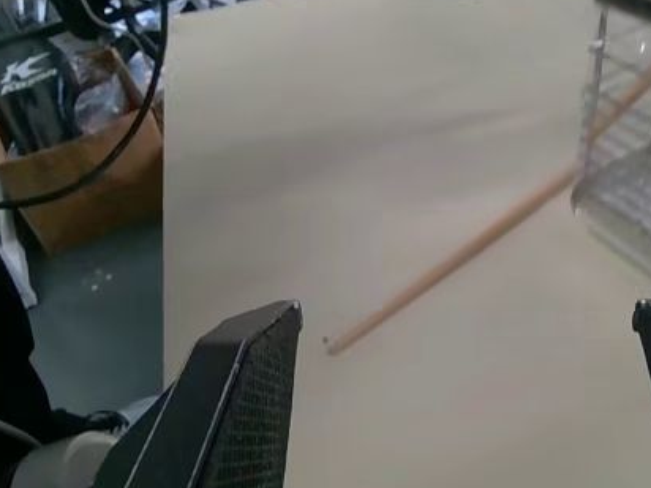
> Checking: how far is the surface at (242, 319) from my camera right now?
88 millimeters
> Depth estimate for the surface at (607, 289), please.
317 millimeters
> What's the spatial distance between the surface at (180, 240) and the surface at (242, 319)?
344 millimeters
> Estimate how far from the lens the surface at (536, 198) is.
387 millimeters
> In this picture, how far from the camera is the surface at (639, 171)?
342 millimeters
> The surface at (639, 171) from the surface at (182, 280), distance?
278 millimeters
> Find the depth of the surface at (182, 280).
391 millimeters
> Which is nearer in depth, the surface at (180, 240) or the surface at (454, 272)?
the surface at (454, 272)
